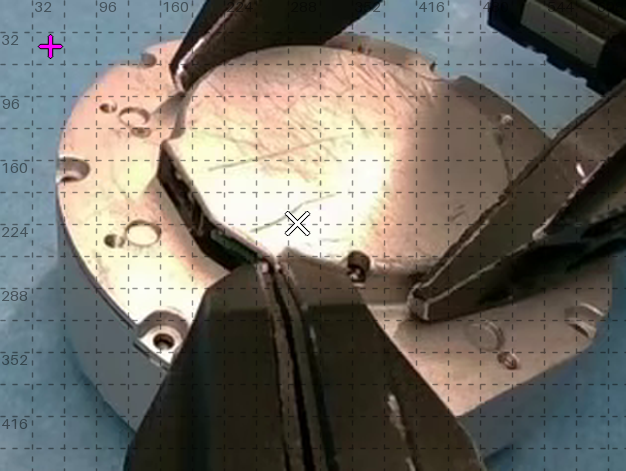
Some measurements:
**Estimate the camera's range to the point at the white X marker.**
0.12 m.

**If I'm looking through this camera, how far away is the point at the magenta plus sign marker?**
0.20 m.

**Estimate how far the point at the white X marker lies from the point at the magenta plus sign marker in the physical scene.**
0.12 m.

